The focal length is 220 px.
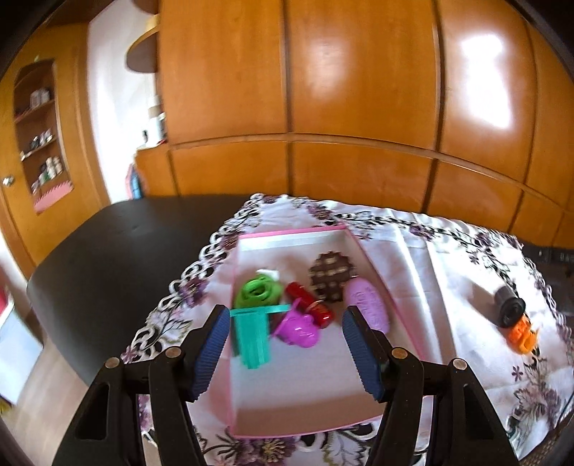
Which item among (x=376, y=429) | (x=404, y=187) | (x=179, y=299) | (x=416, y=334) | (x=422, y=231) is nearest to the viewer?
(x=376, y=429)

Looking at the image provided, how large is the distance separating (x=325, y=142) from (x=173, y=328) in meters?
0.497

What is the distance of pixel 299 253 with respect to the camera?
35.6 centimetres

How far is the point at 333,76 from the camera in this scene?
37.7cm

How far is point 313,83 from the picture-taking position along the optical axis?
39.8 centimetres

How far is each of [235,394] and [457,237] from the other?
1.721 feet

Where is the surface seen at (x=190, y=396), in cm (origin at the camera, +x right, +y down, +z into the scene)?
(-3.2, 5.0, 5.8)

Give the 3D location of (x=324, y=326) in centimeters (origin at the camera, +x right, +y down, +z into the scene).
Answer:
(4.4, 8.4, 23.6)

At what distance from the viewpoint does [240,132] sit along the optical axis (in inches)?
19.91

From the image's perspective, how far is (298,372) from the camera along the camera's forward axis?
201 millimetres

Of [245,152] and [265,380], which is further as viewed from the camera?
[245,152]

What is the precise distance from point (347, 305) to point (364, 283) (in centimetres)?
3.1

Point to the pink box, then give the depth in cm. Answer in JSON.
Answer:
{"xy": [369, 268], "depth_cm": 29.1}

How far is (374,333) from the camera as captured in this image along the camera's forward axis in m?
0.086

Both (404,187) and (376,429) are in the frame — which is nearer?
(376,429)

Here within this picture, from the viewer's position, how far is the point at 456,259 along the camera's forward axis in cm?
33.9

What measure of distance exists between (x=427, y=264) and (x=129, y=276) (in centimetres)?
54.1

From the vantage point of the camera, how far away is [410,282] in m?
0.297

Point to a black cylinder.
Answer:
(507, 310)
